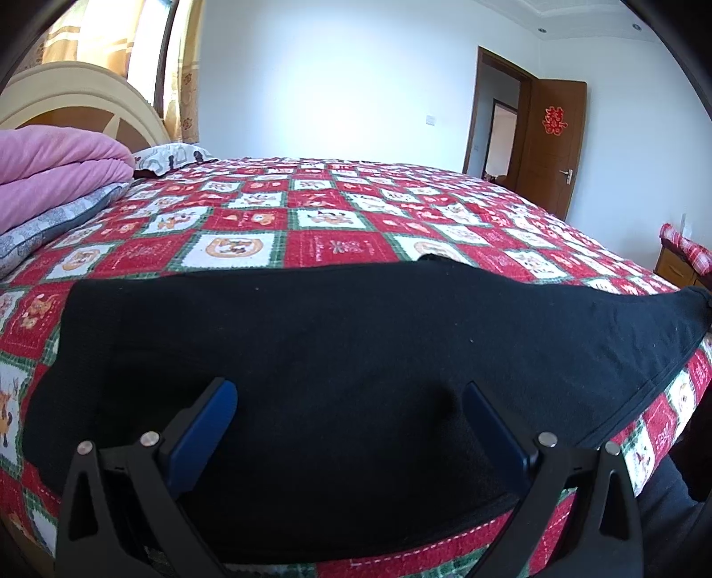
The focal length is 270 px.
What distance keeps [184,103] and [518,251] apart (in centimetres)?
188.1

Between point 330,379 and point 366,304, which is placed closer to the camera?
point 330,379

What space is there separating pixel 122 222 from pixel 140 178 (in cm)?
62.8

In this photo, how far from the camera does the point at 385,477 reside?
84mm

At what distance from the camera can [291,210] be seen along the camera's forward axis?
340 millimetres

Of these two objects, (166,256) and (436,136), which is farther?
(436,136)

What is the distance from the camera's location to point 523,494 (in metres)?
0.048

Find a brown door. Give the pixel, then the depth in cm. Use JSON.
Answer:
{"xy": [556, 147], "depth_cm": 175.9}

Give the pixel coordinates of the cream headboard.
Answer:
(80, 98)

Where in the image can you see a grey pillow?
[45, 227]

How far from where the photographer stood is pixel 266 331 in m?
0.125

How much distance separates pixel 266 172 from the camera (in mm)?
678

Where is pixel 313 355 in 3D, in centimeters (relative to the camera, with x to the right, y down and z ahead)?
(-1.5, 2.4, 12.1)

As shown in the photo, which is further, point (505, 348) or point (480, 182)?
point (480, 182)

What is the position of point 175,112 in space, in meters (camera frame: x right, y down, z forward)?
(-1.046, -1.160, 1.095)

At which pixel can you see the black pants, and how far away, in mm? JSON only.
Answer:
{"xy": [356, 347], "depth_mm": 128}

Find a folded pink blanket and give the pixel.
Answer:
[54,165]

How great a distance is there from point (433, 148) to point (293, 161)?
5.664 ft

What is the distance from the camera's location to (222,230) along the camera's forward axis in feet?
0.844

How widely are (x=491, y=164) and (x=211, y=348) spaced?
500.9 cm

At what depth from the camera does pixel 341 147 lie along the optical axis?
2.054m

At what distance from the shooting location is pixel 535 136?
6.525ft
